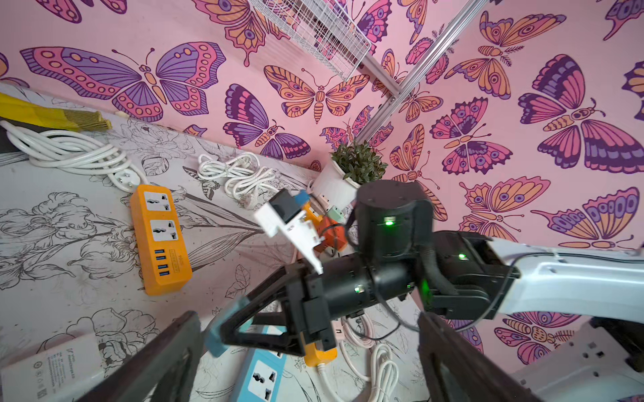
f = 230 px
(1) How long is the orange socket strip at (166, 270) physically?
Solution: Looks like 160 mm.
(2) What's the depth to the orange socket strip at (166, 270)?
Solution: Roughly 302 mm from the viewpoint.
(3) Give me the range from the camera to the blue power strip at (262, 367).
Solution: It's about 299 mm away.
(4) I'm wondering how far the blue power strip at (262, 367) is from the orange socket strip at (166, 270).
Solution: About 176 mm.
